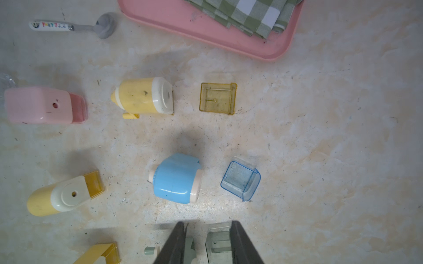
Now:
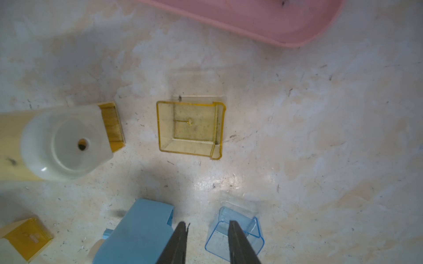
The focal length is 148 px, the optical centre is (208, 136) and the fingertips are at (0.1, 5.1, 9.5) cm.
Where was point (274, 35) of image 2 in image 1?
[261, 56]
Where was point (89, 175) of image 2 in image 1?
[145, 136]
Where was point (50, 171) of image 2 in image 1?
[159, 103]
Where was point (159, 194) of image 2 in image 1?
[190, 151]
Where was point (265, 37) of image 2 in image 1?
[256, 56]
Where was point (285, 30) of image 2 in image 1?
[266, 54]
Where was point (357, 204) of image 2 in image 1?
[321, 158]
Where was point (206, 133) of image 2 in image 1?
[224, 108]
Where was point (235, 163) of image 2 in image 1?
[241, 128]
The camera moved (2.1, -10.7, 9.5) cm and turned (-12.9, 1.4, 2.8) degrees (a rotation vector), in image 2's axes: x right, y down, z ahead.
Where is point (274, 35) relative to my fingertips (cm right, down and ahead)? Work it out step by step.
Match in image 1: (261, 56)
Lens distortion: small, but non-square pixels can throw off triangulation
Depth ≈ 12.3 cm
Right of the camera ≈ 5.5 cm
Down from the camera ≈ -7.9 cm
From the fingertips = (right, down, depth) - fingertips = (5.5, -7.9, 12.3) - (0.1, 5.1, 9.5) = (5.4, -13.0, 2.8) cm
Between the fingers? no
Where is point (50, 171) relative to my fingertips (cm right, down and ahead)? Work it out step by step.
Match in image 1: (159, 103)
Lens distortion: small
With the camera's turn undone = (159, 103) rotated by (12.9, -1.4, -2.8) degrees = (148, 68)
Parallax in y = 68 - 171 = -103 px
Pixels from centre = 68 - 136 = -68 px
Depth = (focal length × move down - pixels from centre × move ahead) / parallax = (148 × (-10.7) - (-68) × 9.5) / (-103) = (-1583.6 - (-646)) / (-103) = -937.6 / (-103) = 9.1 cm
Right of the camera = (x - centre x) × depth / focal length = (50 - 208) × 9.1 / 148 = -9.7 cm
Down from the camera = (y - centre y) × depth / focal length = (171 - 136) × 9.1 / 148 = 2.2 cm
From the fingertips = (right, down, depth) - fingertips = (-9.7, 2.2, 9.1) - (0.1, 5.1, 9.5) = (-9.8, -2.9, -0.4) cm
Between the fingers? no
